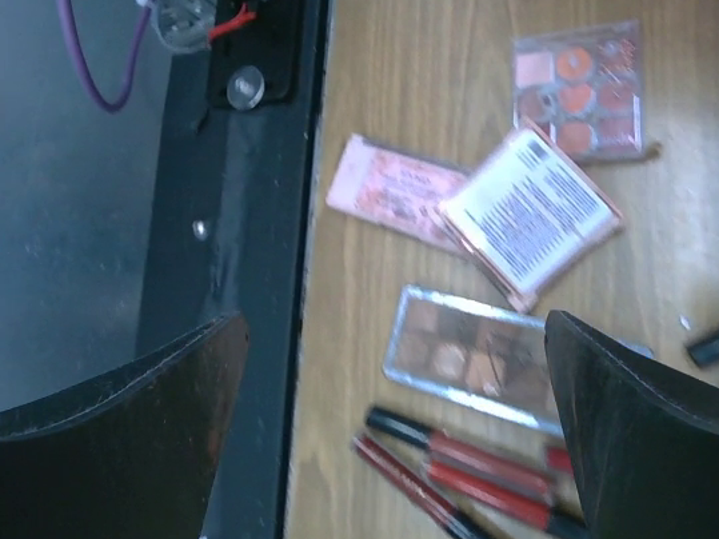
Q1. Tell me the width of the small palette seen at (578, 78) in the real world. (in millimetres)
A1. 64 millimeters, roughly.

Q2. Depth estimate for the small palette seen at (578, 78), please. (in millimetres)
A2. The depth is 268 millimeters.

